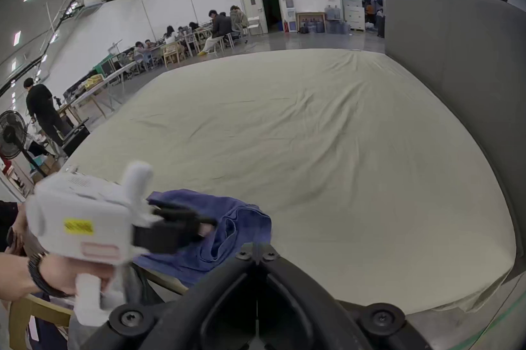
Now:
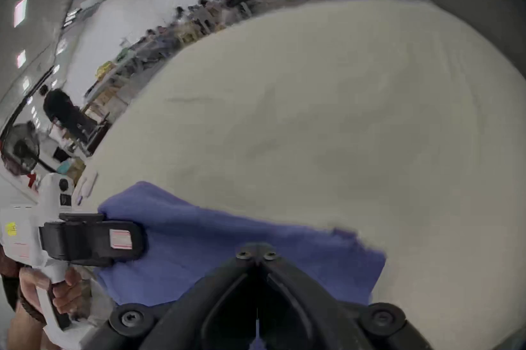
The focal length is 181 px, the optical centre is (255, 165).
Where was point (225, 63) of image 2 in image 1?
[183, 98]
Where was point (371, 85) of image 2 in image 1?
[256, 123]
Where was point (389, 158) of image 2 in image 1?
[241, 166]
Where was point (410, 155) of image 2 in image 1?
[255, 165]
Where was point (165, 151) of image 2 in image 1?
[128, 156]
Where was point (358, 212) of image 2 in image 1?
[211, 191]
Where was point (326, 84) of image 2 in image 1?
[230, 122]
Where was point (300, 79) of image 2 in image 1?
[217, 118]
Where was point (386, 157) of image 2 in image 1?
[239, 165]
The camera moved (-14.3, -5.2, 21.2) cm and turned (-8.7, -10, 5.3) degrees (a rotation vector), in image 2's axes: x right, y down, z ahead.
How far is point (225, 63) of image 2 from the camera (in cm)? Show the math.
In image 1: (183, 98)
Lens distortion: too large to triangulate
Depth by eye ~ 60.0 cm
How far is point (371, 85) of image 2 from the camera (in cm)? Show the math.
In image 1: (256, 123)
Lens distortion: too large to triangulate
Depth by eye ~ 28.1 cm
